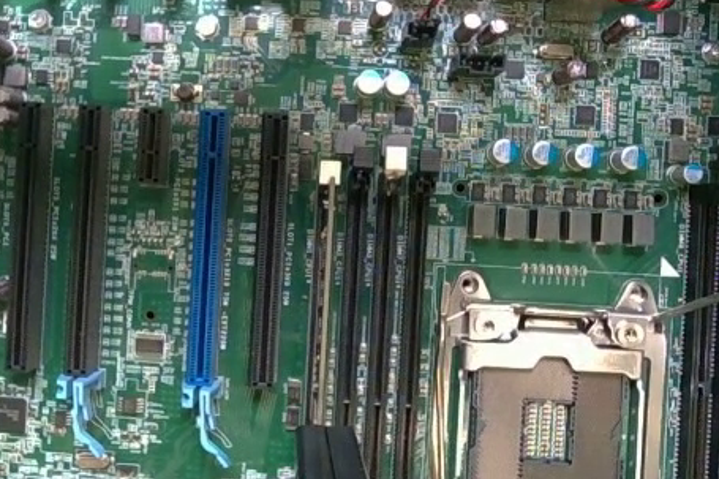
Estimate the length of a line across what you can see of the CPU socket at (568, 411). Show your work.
Physical size ~ 7.1 cm
Edge pixels: (453, 404), (664, 417)
Size in the image = sqrt((664 - 453)**2 + (417 - 404)**2) = 211 px
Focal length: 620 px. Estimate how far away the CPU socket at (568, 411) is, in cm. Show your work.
Distance = focal length * physical size / size in the image = 620 * 7.1 / 211 = 20.9 cm
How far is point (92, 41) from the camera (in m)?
0.215
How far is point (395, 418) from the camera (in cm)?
20.9
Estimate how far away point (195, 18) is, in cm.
21.4
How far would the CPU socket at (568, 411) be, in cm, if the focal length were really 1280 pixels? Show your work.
Distance = focal length * physical size / size in the image = 1280 * 7.1 / 211 = 43.1 cm
